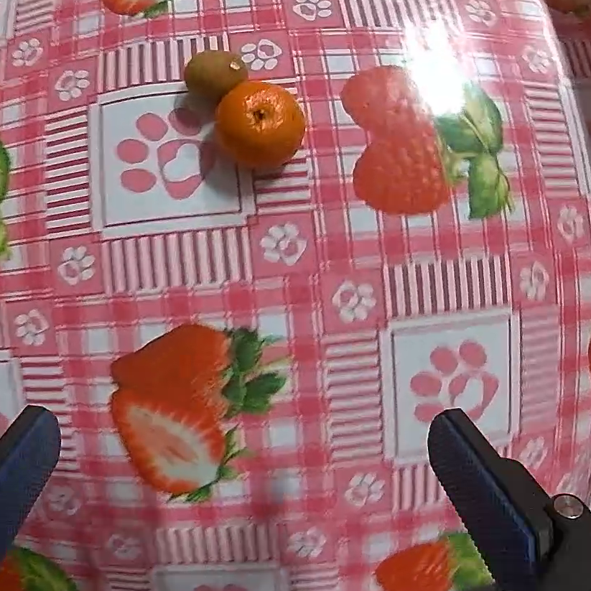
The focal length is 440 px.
Measure the width of the orange at pixel <258, 117> from the image.
3.6 centimeters

distance camera the orange at pixel <258, 117>
16.5 centimeters

